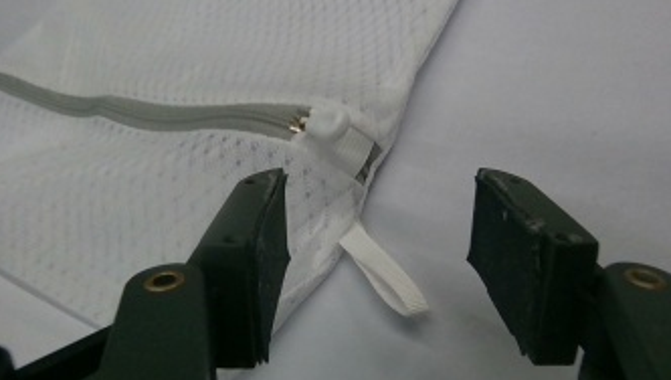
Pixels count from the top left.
Is the spot at [665, 130] nearer than 7 cm to the camera or not? (yes/no) no
Now determine: the spot at [102, 298] or the spot at [441, 233], which is farther from the camera? the spot at [102, 298]
Is the spot at [114, 31] in front of the spot at [657, 184], as seen from the camera? (yes/no) no
quick q: the spot at [653, 5] under 8 cm from the cam? (yes/no) no
Depth estimate for the spot at [53, 324], please. 16.3 cm
How far is the spot at [653, 5] to the spot at [114, 31]? 28.4 cm
